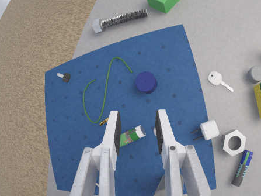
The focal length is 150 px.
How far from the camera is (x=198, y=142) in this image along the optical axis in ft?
0.786

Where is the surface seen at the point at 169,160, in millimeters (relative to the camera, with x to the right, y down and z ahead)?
(28, 46, 105)

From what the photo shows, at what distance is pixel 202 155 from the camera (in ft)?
0.766

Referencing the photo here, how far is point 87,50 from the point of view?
34.9cm

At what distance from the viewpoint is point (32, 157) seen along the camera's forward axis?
4.585 ft

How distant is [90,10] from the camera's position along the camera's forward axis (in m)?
1.378

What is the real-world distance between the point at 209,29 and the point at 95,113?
28.9 cm

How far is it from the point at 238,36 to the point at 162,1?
16.8 cm

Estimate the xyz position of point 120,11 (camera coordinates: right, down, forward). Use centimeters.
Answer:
(-2.8, -21.0, 33.6)

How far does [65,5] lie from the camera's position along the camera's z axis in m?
1.555

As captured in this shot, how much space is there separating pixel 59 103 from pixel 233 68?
0.388 m

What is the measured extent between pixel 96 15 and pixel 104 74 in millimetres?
173

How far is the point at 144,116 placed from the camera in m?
0.280

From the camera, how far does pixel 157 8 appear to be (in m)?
0.293

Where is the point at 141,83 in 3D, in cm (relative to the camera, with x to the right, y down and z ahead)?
(1.9, -2.5, 26.7)

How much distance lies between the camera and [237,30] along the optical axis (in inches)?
9.31

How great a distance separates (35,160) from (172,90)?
170.8 centimetres
